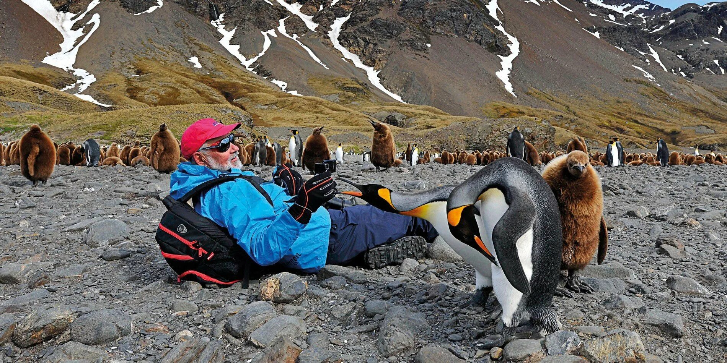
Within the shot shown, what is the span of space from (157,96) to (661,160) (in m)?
65.4

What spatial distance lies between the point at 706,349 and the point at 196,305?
9.18 feet

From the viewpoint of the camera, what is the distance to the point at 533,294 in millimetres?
2129

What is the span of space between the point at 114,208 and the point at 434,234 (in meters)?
4.48

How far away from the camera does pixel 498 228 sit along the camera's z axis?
196 centimetres

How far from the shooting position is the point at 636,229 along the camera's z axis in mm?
4836

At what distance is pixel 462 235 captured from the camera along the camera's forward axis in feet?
7.30

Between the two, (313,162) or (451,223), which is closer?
(451,223)

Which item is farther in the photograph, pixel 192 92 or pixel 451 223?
pixel 192 92

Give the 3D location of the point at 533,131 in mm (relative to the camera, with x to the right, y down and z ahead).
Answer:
(12796, -3748, 32125)

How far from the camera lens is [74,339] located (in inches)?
88.0

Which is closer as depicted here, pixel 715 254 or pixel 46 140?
pixel 715 254

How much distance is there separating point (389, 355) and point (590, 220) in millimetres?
1683

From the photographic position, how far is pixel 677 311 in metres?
2.46

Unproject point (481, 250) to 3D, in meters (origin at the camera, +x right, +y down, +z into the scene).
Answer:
(0.57, 0.33, 2.07)

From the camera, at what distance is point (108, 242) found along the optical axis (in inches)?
162

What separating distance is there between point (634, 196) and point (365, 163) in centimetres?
1097

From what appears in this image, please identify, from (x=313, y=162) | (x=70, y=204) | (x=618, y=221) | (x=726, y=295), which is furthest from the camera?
(x=313, y=162)

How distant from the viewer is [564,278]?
2994 mm

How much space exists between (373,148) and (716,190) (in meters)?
8.23

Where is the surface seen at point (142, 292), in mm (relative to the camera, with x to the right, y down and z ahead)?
(-1524, 771, 2957)

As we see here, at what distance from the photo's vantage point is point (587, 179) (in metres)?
2.89

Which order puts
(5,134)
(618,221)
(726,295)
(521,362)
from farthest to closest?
(5,134) > (618,221) > (726,295) > (521,362)
